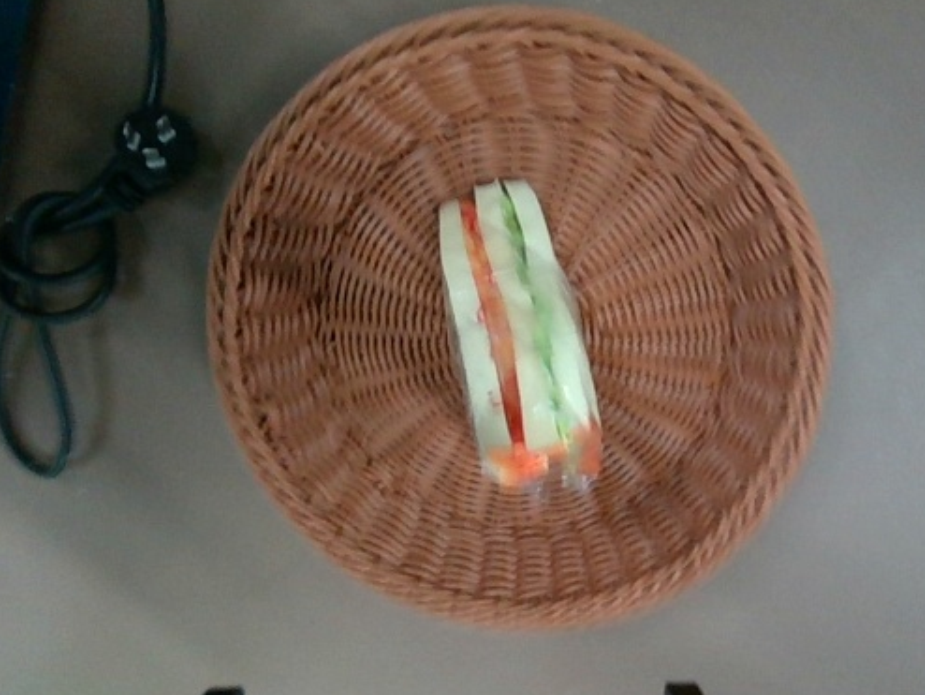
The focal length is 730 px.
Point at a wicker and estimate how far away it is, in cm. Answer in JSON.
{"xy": [330, 476], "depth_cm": 38.3}
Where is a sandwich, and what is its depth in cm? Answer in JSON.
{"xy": [519, 353], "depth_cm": 29.0}
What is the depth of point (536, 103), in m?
0.342
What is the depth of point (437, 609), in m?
0.378
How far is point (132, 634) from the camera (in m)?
0.455
